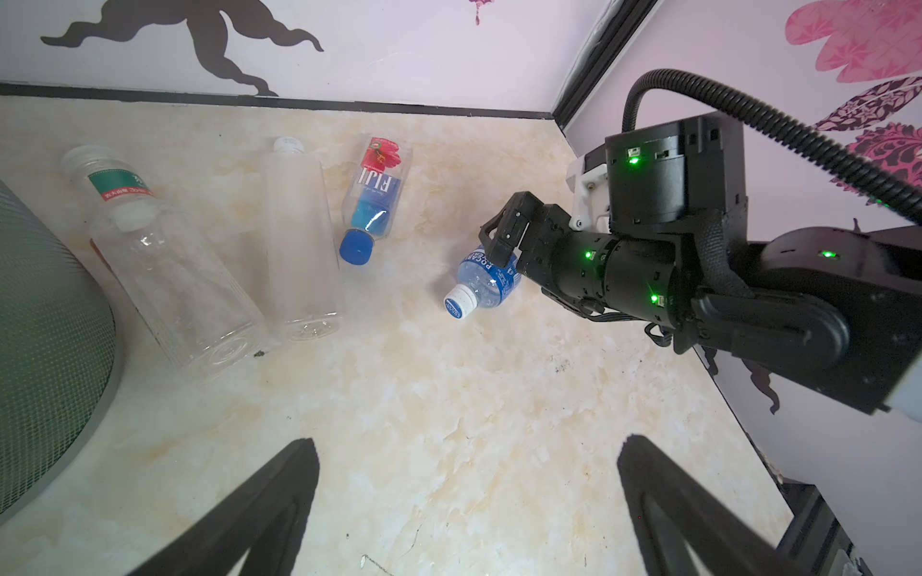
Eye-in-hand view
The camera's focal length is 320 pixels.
Input: Assuming the blue-labelled bottle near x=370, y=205 stays put, should the white cap near x=462, y=298 be carried down or up in the picture to reach it?
A. up
B. down
Output: A.
Input: In image coordinates, must the white cap near x=462, y=298 move up or down to reach the red flower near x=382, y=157?
A. up
B. down
Output: A.
Input: Is the blue-labelled bottle too wide relative to a 9cm gripper opening?
A. Yes
B. No
Output: B.
